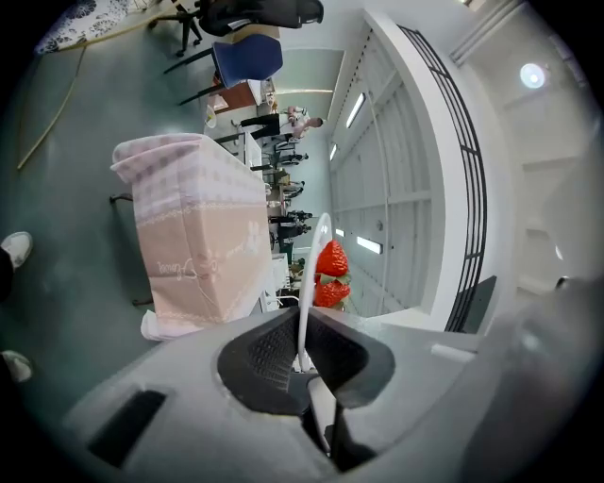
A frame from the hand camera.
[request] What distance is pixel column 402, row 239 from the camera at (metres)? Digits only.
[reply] 2.217
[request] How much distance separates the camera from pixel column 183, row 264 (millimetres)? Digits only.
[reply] 323
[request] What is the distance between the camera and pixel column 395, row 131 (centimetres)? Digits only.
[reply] 185.9
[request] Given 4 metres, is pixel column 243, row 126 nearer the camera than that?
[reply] Yep
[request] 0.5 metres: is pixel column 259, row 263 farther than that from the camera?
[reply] Yep
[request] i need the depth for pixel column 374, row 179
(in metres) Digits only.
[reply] 2.965
